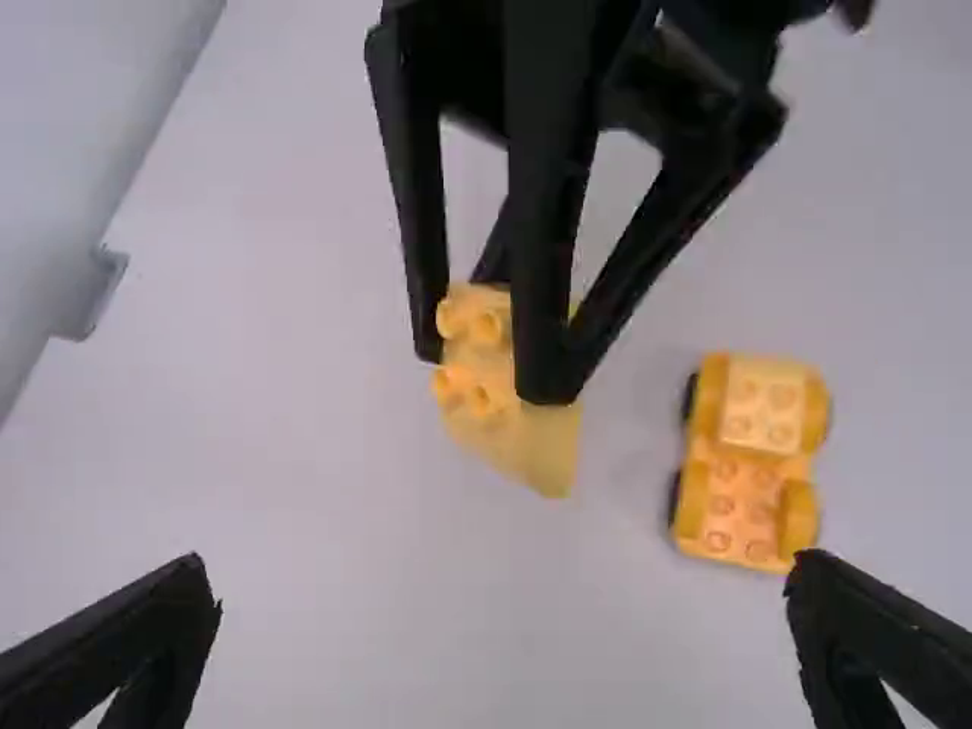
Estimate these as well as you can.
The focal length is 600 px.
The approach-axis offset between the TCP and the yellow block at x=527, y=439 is 39 millimetres.
